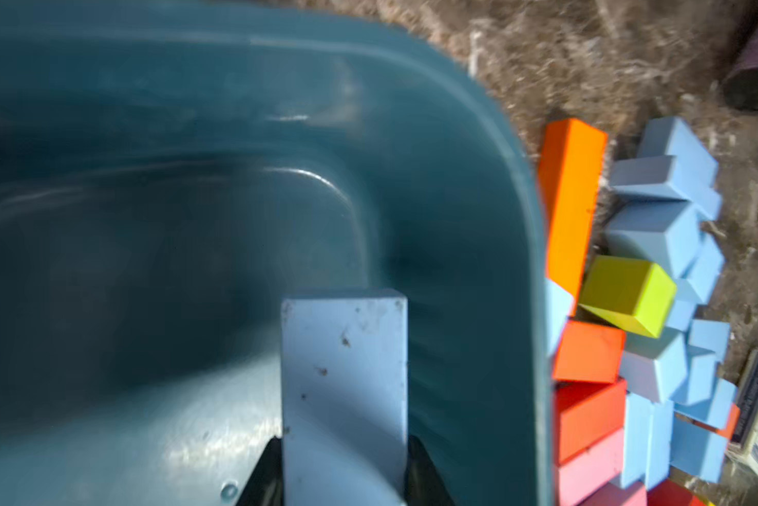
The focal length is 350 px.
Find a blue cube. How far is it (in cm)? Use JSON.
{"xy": [651, 232], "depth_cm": 18.6}
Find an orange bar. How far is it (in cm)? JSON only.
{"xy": [590, 349], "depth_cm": 18.9}
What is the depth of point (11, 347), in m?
0.096
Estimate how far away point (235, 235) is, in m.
0.118
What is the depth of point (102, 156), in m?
0.098
